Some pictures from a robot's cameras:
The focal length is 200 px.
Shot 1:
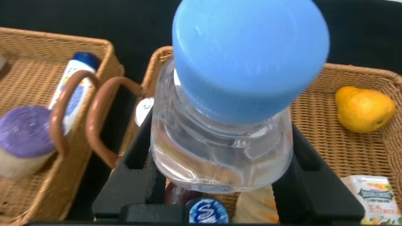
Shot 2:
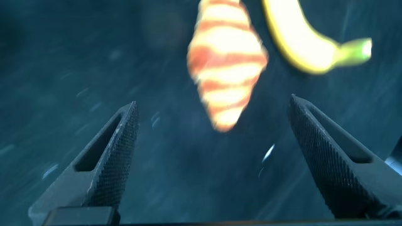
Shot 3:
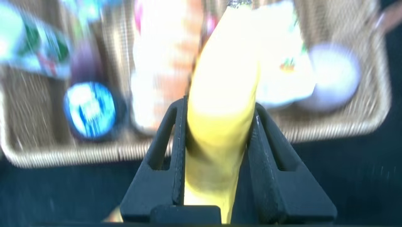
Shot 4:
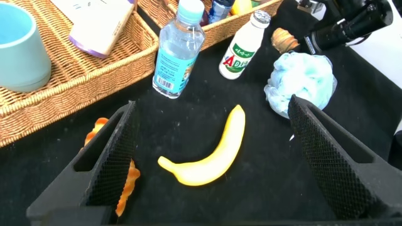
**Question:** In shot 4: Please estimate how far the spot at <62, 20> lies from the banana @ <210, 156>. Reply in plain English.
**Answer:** approx 15in

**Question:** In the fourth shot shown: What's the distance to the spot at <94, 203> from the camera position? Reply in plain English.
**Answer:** Roughly 3in from the viewpoint.

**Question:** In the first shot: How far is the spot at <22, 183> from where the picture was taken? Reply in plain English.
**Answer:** Close to 12in.

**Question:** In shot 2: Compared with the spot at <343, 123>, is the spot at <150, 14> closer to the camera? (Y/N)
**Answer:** Y

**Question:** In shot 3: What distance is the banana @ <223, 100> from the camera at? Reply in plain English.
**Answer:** Approximately 4in.

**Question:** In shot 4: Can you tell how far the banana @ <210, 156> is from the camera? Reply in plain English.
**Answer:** I'd say 12in.

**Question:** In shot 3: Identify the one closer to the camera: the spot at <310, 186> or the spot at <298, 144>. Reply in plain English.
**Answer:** The closer one is the spot at <310, 186>.

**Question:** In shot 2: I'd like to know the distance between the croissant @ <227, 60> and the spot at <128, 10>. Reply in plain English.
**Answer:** Around 4in.

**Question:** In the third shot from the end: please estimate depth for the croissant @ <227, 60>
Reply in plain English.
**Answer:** The depth is 7in.

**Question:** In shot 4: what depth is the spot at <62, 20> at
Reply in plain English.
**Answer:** Around 15in.

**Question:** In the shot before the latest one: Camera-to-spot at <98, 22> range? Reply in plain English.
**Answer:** Around 11in.

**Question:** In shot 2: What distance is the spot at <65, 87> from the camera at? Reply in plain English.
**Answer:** The depth is 7in.

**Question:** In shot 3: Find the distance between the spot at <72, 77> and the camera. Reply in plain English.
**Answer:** I'd estimate 9in.

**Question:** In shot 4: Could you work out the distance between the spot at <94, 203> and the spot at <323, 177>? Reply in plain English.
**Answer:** It comes to 4in.

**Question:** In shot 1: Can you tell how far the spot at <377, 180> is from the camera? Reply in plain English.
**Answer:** 9in, roughly.

